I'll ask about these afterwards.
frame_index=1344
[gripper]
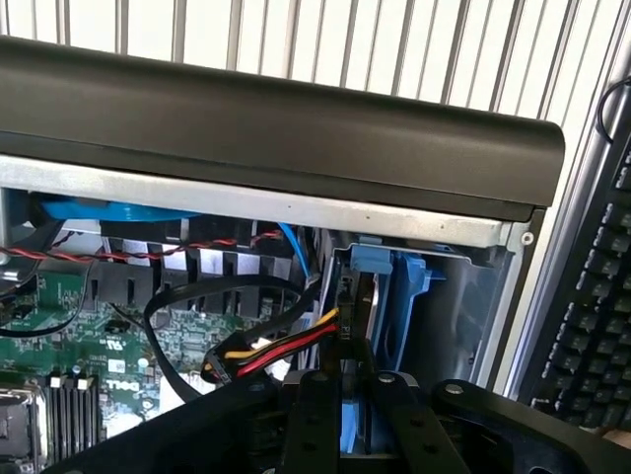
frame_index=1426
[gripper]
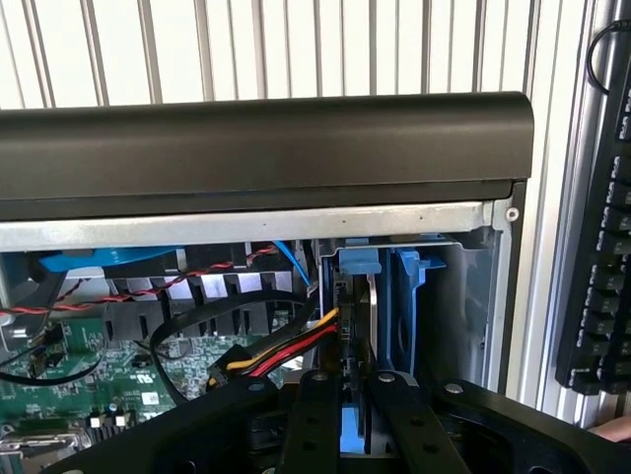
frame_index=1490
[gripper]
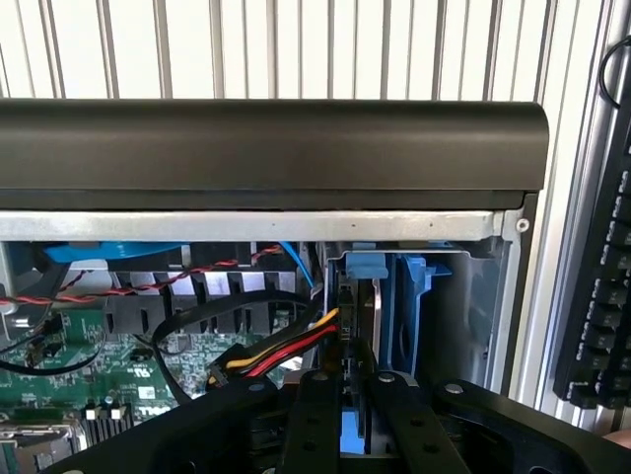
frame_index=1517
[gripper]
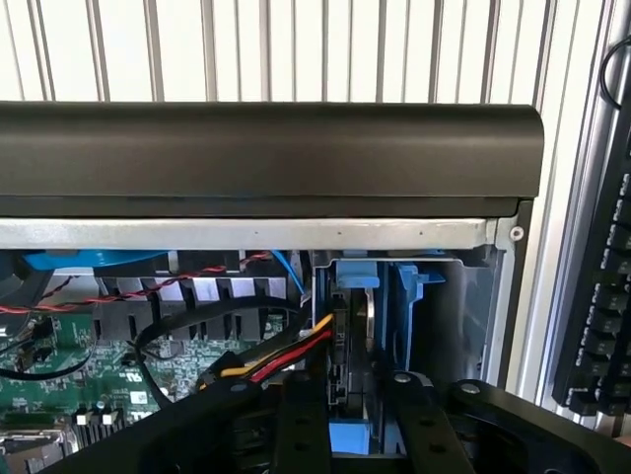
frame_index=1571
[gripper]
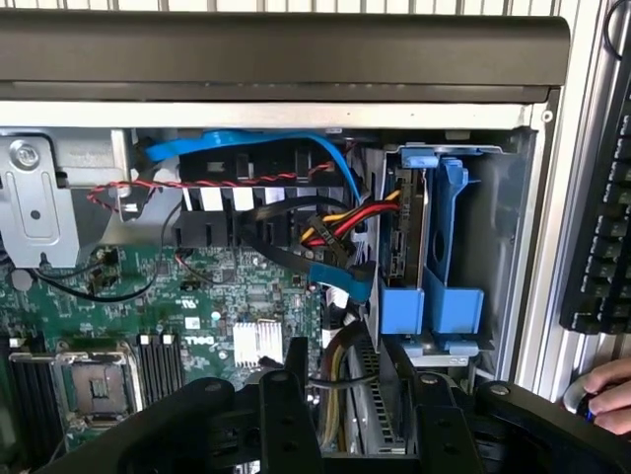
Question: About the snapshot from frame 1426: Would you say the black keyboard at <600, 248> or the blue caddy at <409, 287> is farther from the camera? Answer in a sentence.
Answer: From the camera's viewpoint, the farther of the black keyboard at <600, 248> and the blue caddy at <409, 287> is the black keyboard.

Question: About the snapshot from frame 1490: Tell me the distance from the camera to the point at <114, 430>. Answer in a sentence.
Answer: The camera's distance to the point at <114, 430> comes out to 33.4 centimetres.

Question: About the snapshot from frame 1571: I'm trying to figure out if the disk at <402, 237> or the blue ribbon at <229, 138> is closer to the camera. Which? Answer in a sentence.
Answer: Of the disk at <402, 237> and the blue ribbon at <229, 138>, the lower depth value goes to the blue ribbon.

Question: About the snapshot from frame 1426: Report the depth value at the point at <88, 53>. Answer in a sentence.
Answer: The z-distance from the camera to the point at <88, 53> is 28.2 centimetres.

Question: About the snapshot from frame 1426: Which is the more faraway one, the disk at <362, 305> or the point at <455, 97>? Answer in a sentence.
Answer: Ranking the disk at <362, 305> and the point at <455, 97> by depth, the farther comes out as the disk at <362, 305>.

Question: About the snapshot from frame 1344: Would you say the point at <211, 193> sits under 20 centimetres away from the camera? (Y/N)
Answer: Y

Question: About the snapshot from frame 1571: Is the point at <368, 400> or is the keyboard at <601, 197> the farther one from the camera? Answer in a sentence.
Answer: Out of the point at <368, 400> and the keyboard at <601, 197>, the one further from the camera is the keyboard at <601, 197>.

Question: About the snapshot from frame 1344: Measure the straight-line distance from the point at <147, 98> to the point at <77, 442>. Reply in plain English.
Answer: Straight-line distance, the point at <147, 98> to the point at <77, 442>: 34.2 centimetres.

